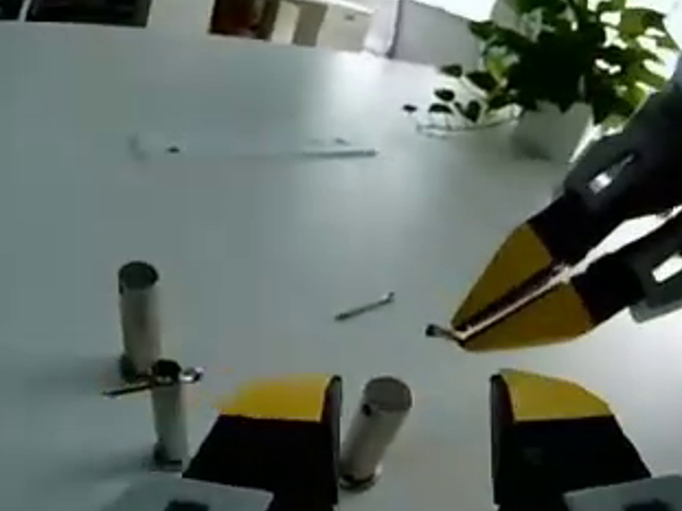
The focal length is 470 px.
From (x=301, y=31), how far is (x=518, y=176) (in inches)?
120.55

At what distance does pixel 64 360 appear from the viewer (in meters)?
0.215

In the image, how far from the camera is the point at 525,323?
0.527 feet

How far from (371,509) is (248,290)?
0.164m

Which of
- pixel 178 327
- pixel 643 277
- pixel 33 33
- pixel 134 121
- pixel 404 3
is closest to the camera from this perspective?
pixel 643 277

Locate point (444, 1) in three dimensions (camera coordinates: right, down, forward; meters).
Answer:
(0.770, -1.958, 3.151)

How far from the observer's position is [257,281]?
32.0 centimetres

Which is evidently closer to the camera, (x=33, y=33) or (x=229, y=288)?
(x=229, y=288)

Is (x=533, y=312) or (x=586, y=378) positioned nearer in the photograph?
(x=533, y=312)

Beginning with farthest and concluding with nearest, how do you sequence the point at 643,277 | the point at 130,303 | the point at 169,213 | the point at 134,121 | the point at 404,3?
the point at 404,3, the point at 134,121, the point at 169,213, the point at 130,303, the point at 643,277

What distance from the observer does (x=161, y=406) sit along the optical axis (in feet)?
0.542

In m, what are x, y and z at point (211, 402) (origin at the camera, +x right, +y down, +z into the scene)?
(-0.068, 0.078, 0.229)

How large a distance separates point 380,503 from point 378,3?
428.1 centimetres

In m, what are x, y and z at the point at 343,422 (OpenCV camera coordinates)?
(-0.001, 0.091, 0.241)

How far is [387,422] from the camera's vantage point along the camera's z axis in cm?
17.9

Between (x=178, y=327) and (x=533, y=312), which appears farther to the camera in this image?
(x=178, y=327)

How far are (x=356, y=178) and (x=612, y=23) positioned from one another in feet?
2.054

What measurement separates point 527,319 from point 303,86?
69.5 centimetres

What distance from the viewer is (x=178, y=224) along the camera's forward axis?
34.7cm

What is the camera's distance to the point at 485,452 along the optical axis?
0.787ft

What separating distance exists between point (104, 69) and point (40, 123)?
0.226 meters

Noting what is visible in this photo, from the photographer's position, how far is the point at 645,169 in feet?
0.500

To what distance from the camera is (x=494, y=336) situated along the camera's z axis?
165mm
